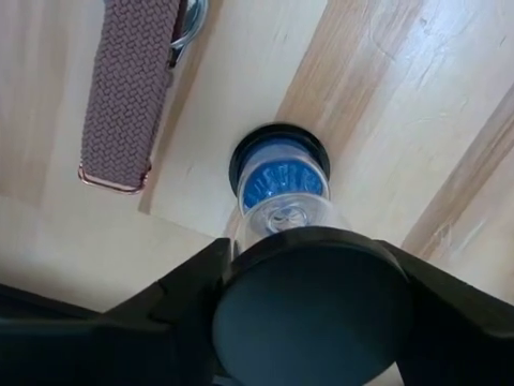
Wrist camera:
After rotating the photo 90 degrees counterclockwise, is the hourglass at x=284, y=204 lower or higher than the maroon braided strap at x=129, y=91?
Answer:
higher
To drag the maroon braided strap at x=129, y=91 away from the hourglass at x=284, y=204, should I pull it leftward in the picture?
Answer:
yes
